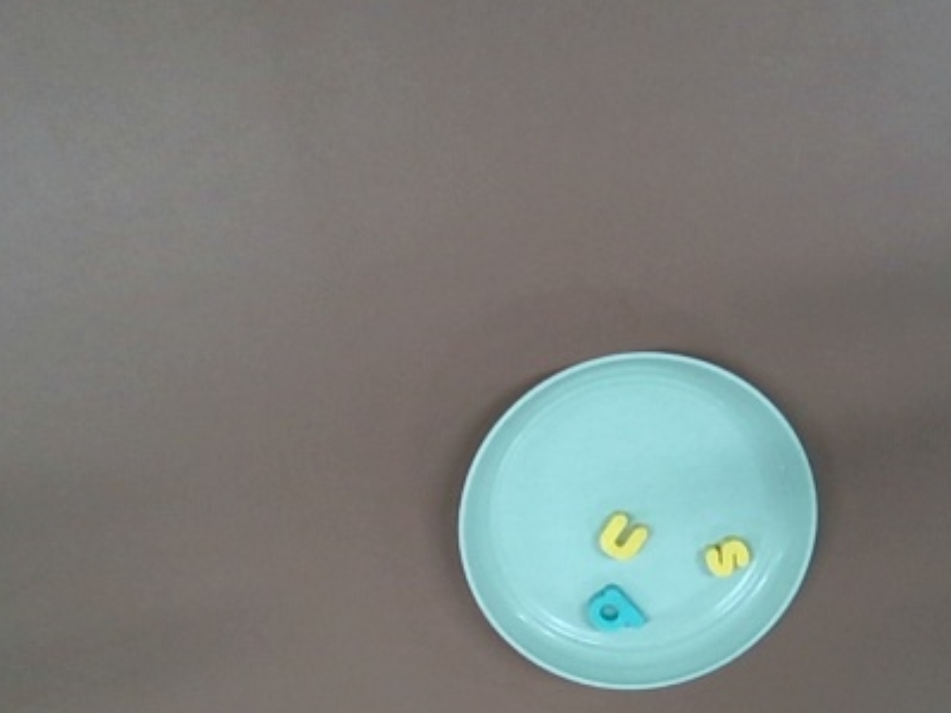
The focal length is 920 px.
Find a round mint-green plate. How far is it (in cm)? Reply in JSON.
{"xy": [662, 440], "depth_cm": 51.4}
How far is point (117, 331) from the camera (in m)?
0.490
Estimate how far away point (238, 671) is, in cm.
55.2
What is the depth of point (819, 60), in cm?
46.2
